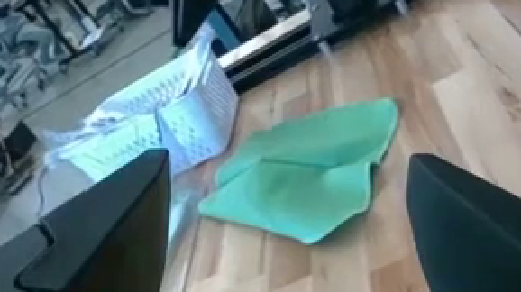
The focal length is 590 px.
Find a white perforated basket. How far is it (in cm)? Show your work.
Position in the image: (184, 123)
Edge pixels: (83, 170), (232, 86)
Apparent span = √((232 − 83)² + (170 − 86)²) = 171 px
True span ≈ 20.8 cm
Depth = focal length × true span / apparent span = 590 × 20.8 / 171 = 71.8 cm
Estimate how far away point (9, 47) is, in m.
5.476
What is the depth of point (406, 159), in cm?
47.6
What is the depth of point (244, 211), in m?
0.526
